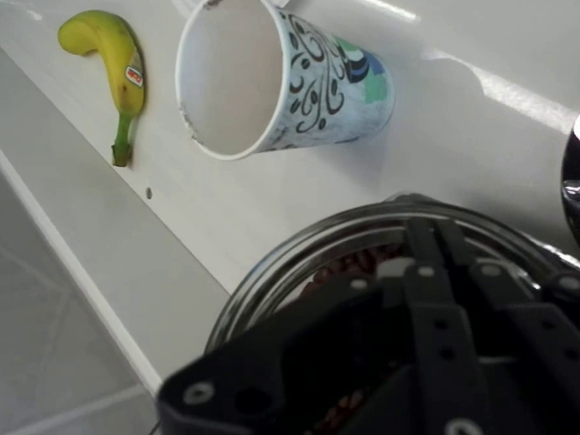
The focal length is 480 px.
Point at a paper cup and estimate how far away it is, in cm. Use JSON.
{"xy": [307, 80], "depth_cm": 23.0}
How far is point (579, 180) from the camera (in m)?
0.24
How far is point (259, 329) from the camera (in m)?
0.10
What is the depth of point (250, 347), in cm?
9.8
